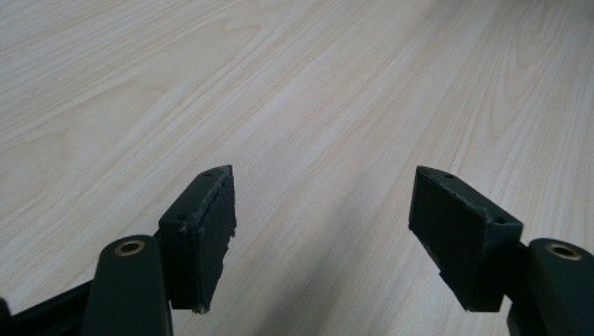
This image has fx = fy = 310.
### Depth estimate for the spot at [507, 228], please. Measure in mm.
around 67 millimeters

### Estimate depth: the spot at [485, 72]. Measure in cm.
around 21.3 centimeters

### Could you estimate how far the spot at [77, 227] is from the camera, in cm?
around 13.0 centimeters

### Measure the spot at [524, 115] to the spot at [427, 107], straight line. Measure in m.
around 0.066 meters

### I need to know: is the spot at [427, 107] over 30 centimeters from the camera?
no

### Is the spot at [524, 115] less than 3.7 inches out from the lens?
no

